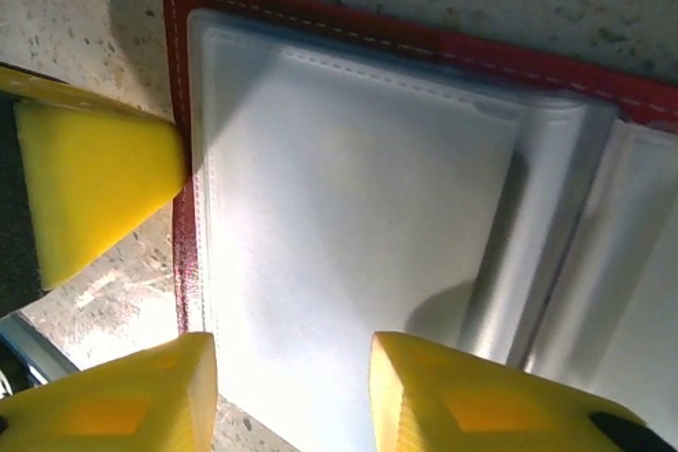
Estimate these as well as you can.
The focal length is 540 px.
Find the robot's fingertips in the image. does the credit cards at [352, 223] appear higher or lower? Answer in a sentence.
In the image, the credit cards at [352, 223] appears higher than the robot's fingertips.
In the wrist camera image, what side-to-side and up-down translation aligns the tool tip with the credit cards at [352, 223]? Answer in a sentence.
The offset is 0.4 inches right and 0.9 inches up.
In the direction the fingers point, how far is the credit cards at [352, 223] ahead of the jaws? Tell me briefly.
About 0.4 inches.
